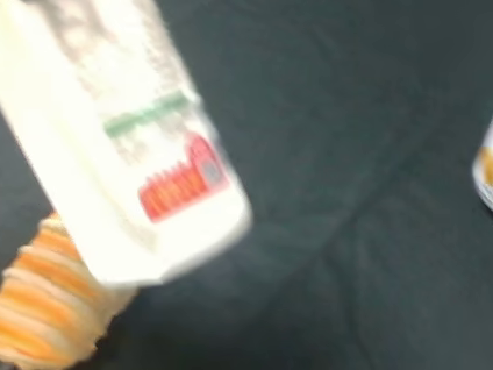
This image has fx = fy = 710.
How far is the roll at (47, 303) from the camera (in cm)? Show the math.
Physical size ≈ 6.3 cm
Edge pixels: (3, 271), (98, 340)
Size in pixels = √((98 − 3)² + (340 − 271)²) = 117 px
Depth = focal length × physical size / size in pixels = 710 × 6.3 / 117 = 38.2 cm
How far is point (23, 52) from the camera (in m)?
0.20
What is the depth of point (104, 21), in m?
0.20
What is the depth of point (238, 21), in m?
0.52
